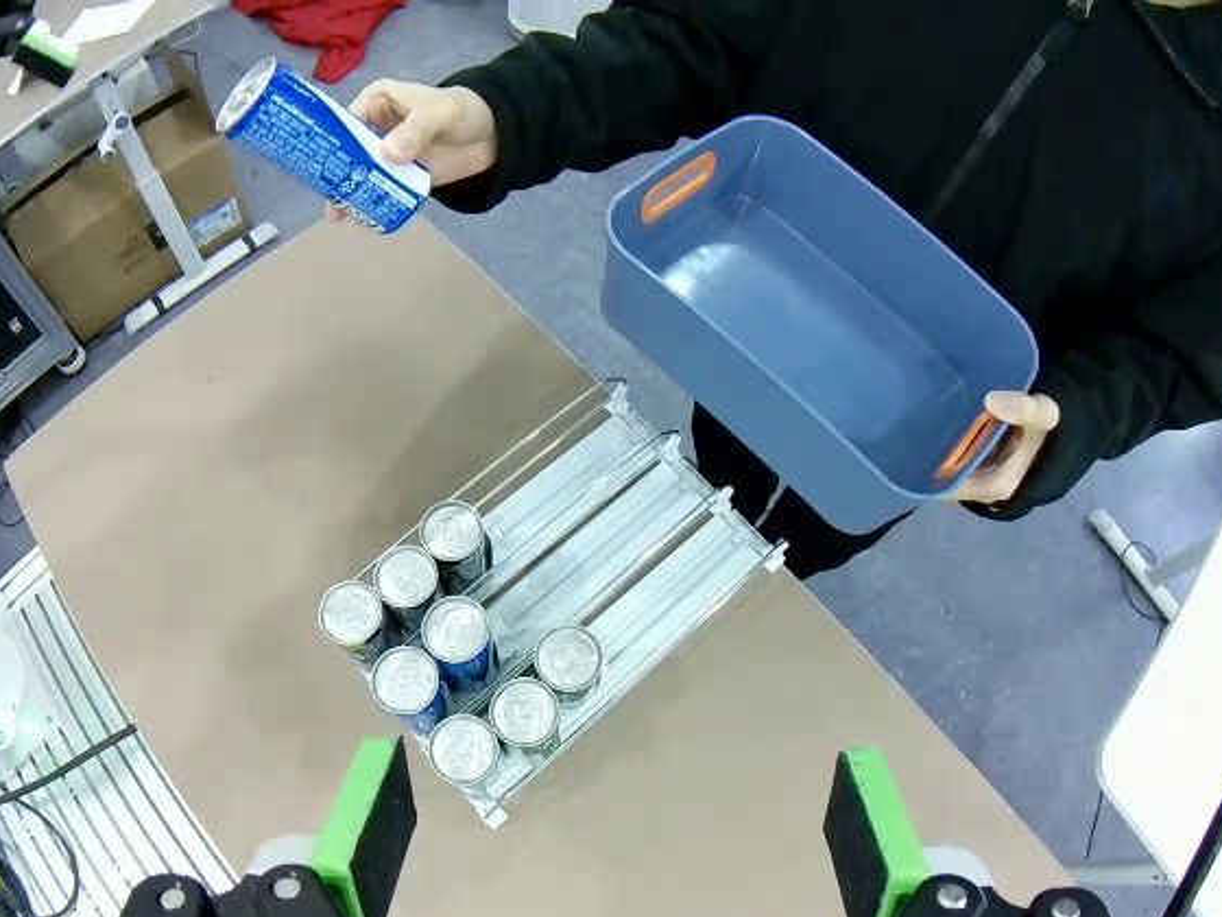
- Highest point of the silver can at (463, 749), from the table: 14.4 cm
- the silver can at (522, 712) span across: 5.0 cm
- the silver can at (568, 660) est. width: 5.1 cm
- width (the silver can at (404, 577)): 5.0 cm
